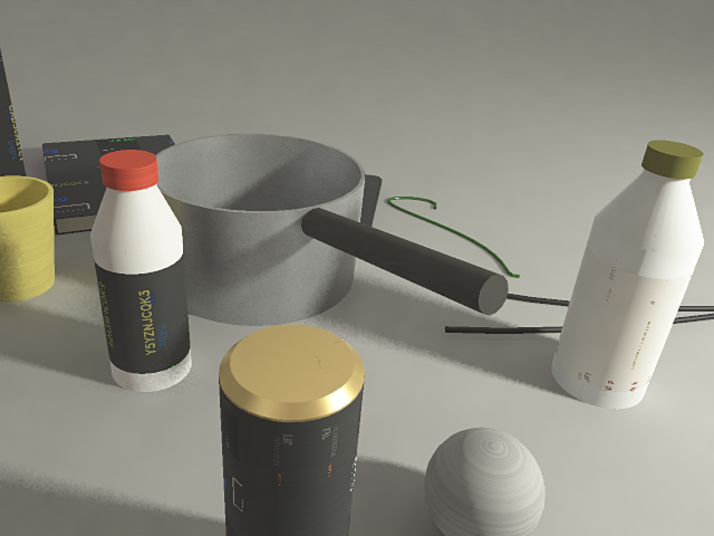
Tell me the distance from the viewpoint to the ball at x=484, y=485.
=> Somewhere near 28.6 centimeters.
So how far away from us is the bottle at x=141, y=276 in this picture?
=> 35.7 centimeters or so.
Along the viewing direction, how far away is the pot at x=282, y=246?
=> Roughly 43.9 centimeters from the viewpoint.
The spot at x=38, y=26 is it farther from camera than the spot at x=333, y=489? Answer yes or no.
=> yes
Please tell me whether the spot at x=333, y=51 or the spot at x=228, y=354 is farther from the camera.
=> The spot at x=333, y=51 is farther.
how far the spot at x=509, y=65 from the pot at x=282, y=246
=> approx 113.7 centimeters
